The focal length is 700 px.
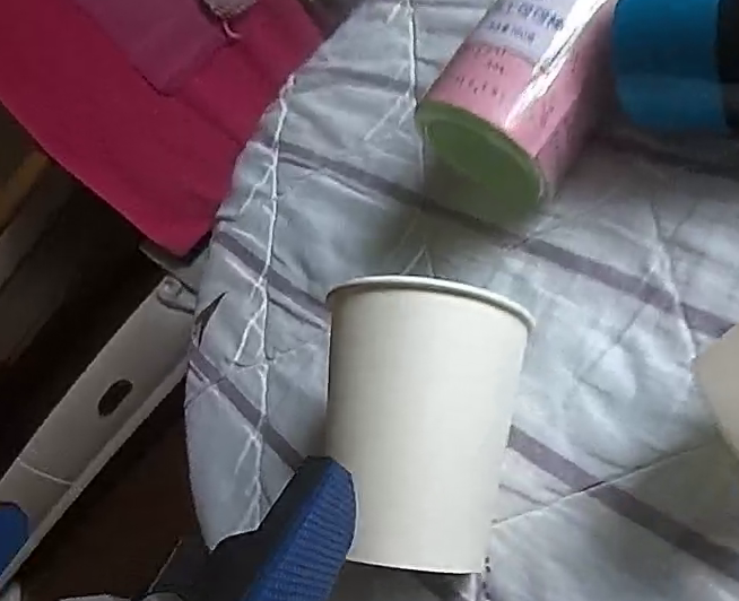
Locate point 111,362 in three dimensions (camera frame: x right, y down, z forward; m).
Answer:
(-0.540, 0.123, 1.368)

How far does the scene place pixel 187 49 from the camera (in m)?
1.045

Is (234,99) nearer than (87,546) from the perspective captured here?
Yes

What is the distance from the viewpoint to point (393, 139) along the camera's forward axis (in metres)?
0.372

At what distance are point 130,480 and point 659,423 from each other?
1.505 meters

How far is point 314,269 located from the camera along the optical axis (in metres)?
0.355

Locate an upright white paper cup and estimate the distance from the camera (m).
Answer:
(424, 420), 0.210 m

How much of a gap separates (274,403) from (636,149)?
201 mm

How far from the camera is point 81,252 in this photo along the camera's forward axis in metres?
1.328

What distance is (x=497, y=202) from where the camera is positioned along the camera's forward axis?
30.7 cm

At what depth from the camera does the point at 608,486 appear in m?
0.216

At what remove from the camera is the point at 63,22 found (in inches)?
37.85

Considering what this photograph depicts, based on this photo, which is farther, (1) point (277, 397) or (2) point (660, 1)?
(1) point (277, 397)

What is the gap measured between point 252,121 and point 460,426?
1.030 m

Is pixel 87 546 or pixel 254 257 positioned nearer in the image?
pixel 254 257

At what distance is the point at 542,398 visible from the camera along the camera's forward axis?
246mm

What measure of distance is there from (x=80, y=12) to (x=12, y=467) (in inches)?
38.45

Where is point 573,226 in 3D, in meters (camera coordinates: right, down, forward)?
(0.083, -0.030, 0.276)
